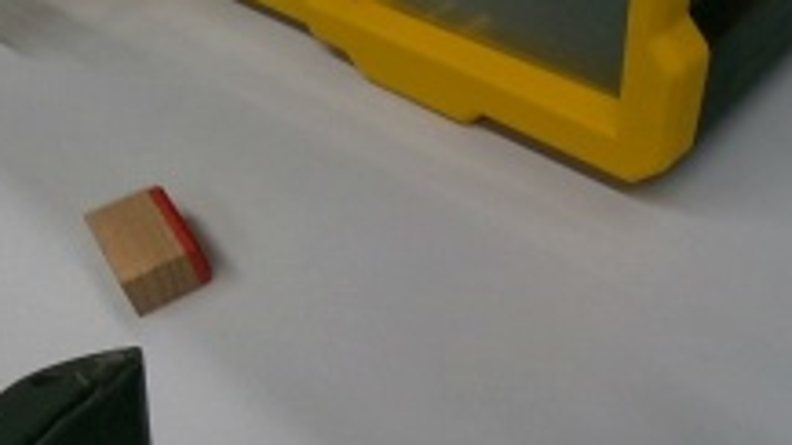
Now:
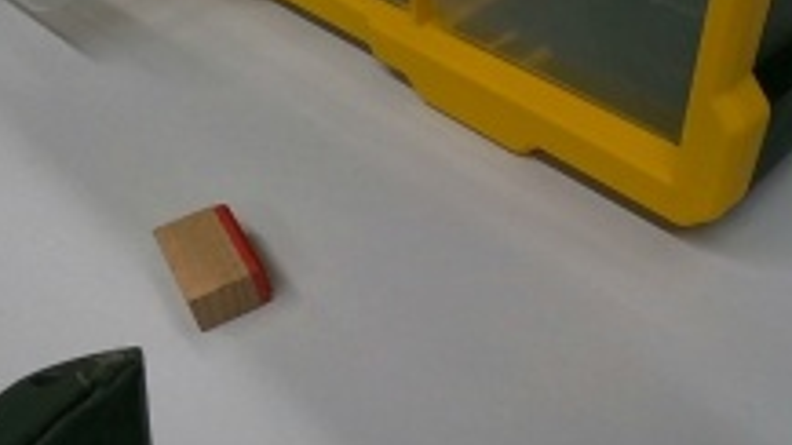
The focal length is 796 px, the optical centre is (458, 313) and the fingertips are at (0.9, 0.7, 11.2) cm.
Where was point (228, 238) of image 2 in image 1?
[163, 220]
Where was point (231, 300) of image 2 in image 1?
[168, 283]
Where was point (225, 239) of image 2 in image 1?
[160, 220]
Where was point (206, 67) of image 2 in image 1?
[140, 57]
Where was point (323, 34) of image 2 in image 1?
[262, 19]
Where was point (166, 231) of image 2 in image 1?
[97, 216]
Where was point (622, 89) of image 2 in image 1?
[563, 50]
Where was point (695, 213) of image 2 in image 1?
[642, 167]
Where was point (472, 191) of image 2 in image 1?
[417, 162]
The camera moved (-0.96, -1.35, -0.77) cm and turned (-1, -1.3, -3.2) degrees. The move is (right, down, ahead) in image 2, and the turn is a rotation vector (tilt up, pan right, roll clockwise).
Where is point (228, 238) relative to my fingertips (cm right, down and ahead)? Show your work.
Same point in image 1: (163, 220)
Lens distortion: small
Corrected for the turn = (163, 220) rotated by (1, 1.3, 3.2) degrees = (189, 191)
Shift in y = 191 - 238 = -47 px
Pixels from centre = 191 - 313 = -122 px
Depth = (focal length * move down - pixels from centre * move ahead) / shift = (796 * (-1.35) - (-122) * (-0.77)) / (-47) = (-1074.6 - 93.94) / (-47) = -1168.54 / (-47) = 24.9 cm
Right of the camera = (x - centre x) * depth / focal length = (228 - 458) * 24.9 / 796 = -7.2 cm
Down from the camera = (y - centre y) * depth / focal length = (238 - 313) * 24.9 / 796 = -2.3 cm
Offset = (right, down, depth) - fingertips = (-7.2, -2.3, 24.9) - (0.9, 0.7, 11.2) = (-8.1, -3.0, 13.7) cm
Would closing now pinch that exact spot? no
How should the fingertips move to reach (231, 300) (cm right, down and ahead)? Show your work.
Same point in image 1: (168, 283)
Lens distortion: small
Corrected for the turn = (168, 283) rotated by (1, 1.3, 3.2) degrees = (191, 254)
Shift in y = 254 - 300 = -46 px
Pixels from centre = 254 - 313 = -59 px
Depth = (focal length * move down - pixels from centre * move ahead) / shift = (796 * (-1.35) - (-59) * (-0.77)) / (-46) = (-1074.6 - 45.43) / (-46) = -1120.03 / (-46) = 24.3 cm
Right of the camera = (x - centre x) * depth / focal length = (231 - 458) * 24.3 / 796 = -6.9 cm
Down from the camera = (y - centre y) * depth / focal length = (300 - 313) * 24.3 / 796 = -0.4 cm
Offset = (right, down, depth) - fingertips = (-6.9, -0.4, 24.3) - (0.9, 0.7, 11.2) = (-7.8, -1.1, 13.1) cm
Would closing now pinch that exact spot? no
